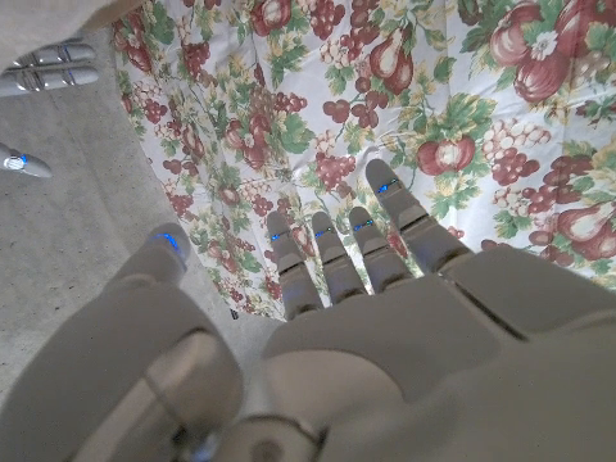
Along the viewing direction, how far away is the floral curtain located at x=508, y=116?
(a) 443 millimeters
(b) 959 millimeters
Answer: (a)
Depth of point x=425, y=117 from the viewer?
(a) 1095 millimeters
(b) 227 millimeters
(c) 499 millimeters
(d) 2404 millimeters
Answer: (c)
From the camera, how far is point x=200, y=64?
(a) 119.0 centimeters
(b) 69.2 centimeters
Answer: (b)
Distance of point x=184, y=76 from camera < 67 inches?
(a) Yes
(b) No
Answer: (a)
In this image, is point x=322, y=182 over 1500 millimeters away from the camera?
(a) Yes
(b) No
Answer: (b)
